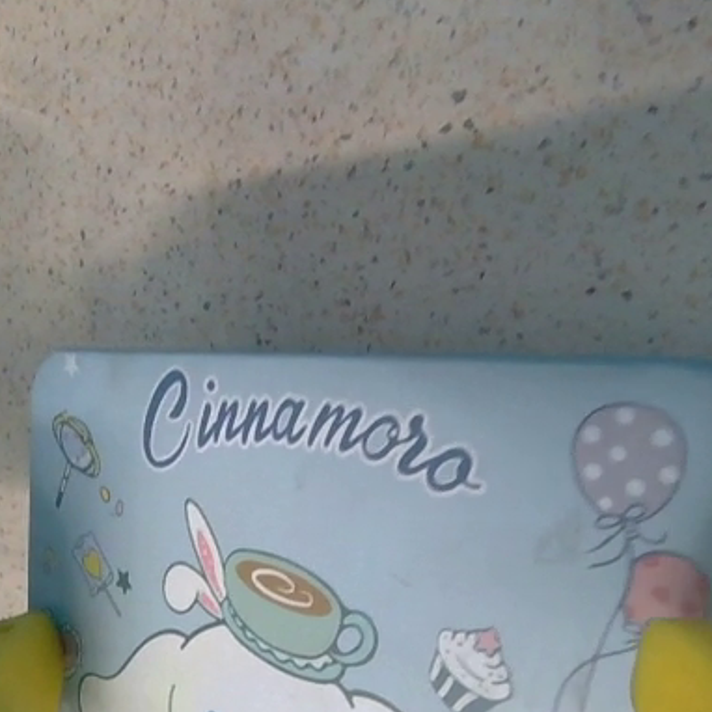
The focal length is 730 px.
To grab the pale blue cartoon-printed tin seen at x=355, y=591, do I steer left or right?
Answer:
right
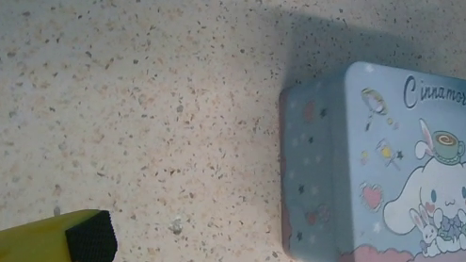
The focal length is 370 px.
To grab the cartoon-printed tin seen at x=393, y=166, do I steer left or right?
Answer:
right
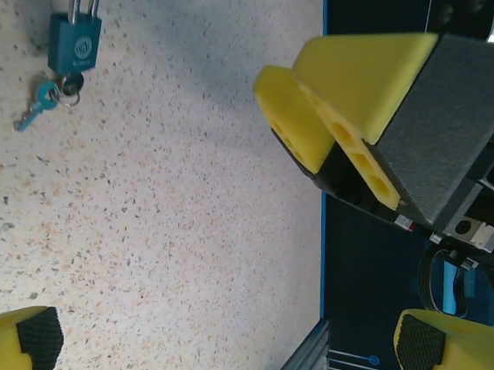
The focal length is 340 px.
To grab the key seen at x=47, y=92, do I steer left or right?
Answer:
left
